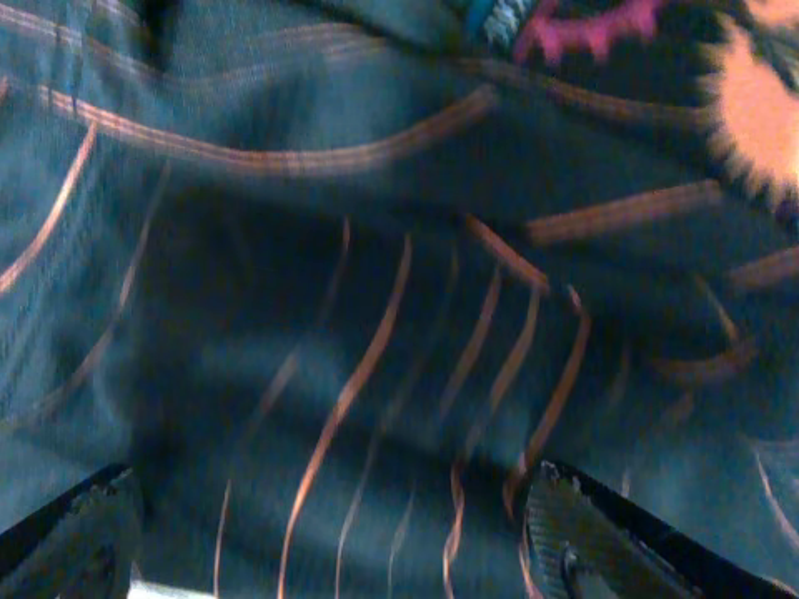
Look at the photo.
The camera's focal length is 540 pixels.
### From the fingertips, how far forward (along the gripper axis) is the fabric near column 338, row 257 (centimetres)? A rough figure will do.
2 centimetres

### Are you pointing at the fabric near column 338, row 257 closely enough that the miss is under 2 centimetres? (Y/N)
N

